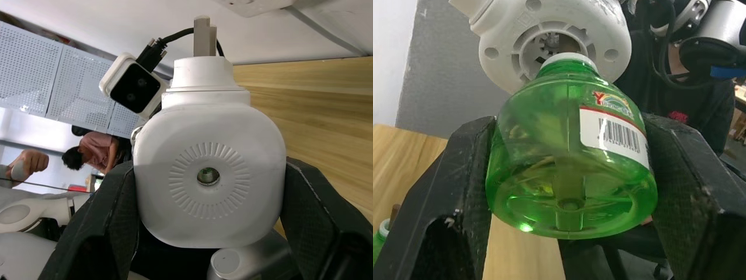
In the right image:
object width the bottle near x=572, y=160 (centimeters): 4
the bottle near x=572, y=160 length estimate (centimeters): 5
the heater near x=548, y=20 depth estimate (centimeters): 12
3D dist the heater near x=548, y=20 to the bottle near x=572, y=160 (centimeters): 7
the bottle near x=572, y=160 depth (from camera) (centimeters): 6
